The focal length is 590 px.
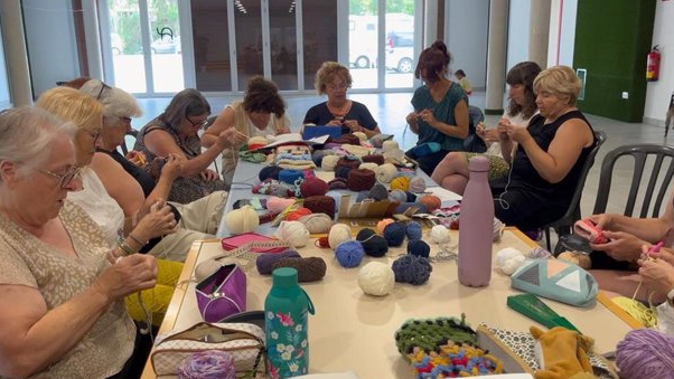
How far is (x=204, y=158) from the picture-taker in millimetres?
3242

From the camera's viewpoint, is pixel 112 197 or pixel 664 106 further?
pixel 664 106

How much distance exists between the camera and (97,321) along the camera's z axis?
1.49 metres

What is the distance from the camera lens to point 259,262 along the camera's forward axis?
1713 millimetres

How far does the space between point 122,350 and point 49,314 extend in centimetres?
31

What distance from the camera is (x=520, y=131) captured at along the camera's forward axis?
2.89 m

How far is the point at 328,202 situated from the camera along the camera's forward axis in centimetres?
224

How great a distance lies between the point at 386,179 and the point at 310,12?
12791 millimetres

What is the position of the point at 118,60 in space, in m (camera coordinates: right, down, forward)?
(-5.39, -3.17, 14.52)

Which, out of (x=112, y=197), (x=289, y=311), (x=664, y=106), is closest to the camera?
(x=289, y=311)

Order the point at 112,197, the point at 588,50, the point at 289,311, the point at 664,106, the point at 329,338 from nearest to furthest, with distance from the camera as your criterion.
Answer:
the point at 289,311 → the point at 329,338 → the point at 112,197 → the point at 664,106 → the point at 588,50

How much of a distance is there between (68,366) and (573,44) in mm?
10904

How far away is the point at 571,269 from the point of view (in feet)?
4.99

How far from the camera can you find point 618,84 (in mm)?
9283

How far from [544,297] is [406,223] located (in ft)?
2.08

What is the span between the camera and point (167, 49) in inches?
568

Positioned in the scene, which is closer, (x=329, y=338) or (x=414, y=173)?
(x=329, y=338)

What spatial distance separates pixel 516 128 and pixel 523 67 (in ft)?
2.68

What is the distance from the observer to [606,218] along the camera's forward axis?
214cm

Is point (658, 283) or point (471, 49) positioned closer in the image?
point (658, 283)

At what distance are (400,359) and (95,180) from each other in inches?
57.8

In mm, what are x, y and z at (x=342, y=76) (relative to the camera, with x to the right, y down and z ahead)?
(38, -854, 4462)

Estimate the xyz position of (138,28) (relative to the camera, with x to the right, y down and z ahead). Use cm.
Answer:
(-479, -388, 1422)
